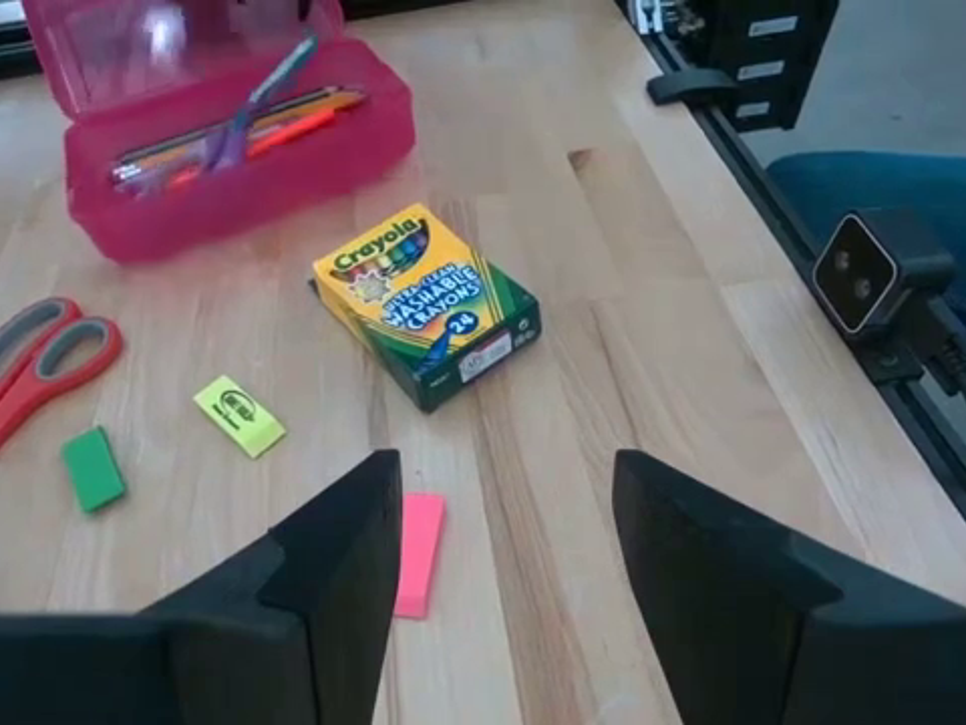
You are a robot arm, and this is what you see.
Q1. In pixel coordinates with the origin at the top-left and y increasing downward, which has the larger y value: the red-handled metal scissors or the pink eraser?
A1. The pink eraser.

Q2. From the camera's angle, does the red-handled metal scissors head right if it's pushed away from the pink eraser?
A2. No.

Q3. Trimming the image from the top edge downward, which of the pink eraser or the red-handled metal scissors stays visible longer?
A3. The pink eraser.

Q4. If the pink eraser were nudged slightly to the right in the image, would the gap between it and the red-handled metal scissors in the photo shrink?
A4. No.

